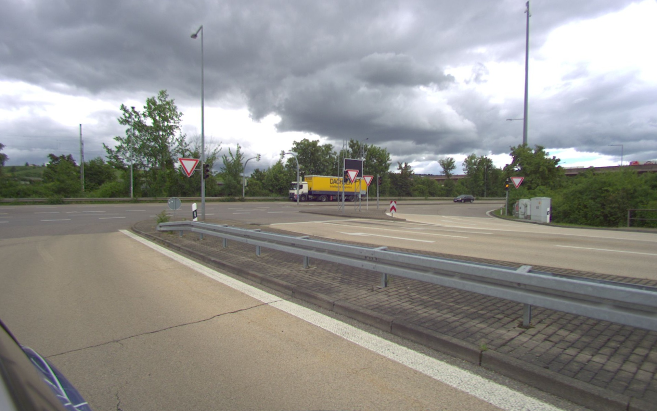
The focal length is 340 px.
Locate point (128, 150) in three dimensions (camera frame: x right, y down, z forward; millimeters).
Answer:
(-24782, -6717, 43469)

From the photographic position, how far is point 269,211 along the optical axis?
102 feet

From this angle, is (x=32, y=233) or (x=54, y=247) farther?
(x=32, y=233)

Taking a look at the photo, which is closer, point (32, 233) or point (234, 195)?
point (32, 233)

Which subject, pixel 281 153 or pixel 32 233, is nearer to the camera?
pixel 32 233

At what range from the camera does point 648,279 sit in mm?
5092

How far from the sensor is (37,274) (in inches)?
276

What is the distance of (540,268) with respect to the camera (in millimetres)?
6135

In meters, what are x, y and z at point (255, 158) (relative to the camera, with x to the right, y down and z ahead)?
(-9.56, -6.34, 48.34)

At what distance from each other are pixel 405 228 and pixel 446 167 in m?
67.3

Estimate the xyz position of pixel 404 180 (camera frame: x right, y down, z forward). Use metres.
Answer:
(16.93, -4.79, 71.11)

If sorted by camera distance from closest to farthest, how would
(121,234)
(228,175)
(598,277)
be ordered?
(598,277) < (121,234) < (228,175)

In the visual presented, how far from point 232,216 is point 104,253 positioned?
15.0m

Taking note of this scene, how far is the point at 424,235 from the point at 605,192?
18.1 meters

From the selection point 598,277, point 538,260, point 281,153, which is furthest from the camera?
point 281,153

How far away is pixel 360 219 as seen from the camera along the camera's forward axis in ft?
74.2

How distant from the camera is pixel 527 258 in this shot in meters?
7.82

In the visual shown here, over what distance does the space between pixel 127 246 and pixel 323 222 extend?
39.0ft

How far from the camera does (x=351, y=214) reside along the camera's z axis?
25.9 m

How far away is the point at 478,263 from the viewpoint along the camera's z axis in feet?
21.8

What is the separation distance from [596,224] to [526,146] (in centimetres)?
1477

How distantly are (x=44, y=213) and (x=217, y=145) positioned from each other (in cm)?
2855

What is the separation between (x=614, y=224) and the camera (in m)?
21.8
